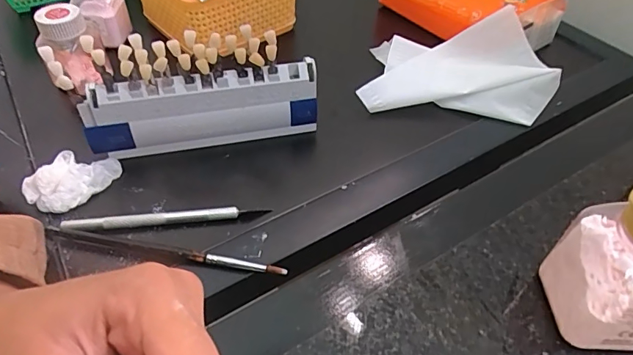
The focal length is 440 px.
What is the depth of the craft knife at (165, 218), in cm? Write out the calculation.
Edge pixels: (59, 226), (271, 210)
Real size parallel to the image plane ≈ 14.9 cm
Size in pixels = √((271 - 59)² + (226 - 210)²) = 213 px
Distance from the camera = focal length · real size / size in pixels = 440 · 14.9 / 213 = 30.8 cm
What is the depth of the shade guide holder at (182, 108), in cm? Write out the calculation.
Edge pixels: (82, 124), (316, 92)
Real size parallel to the image plane ≈ 18.8 cm
Size in pixels = √((316 - 82)² + (124 - 92)²) = 236 px
Distance from the camera = focal length · real size / size in pixels = 440 · 18.8 / 236 = 35.1 cm
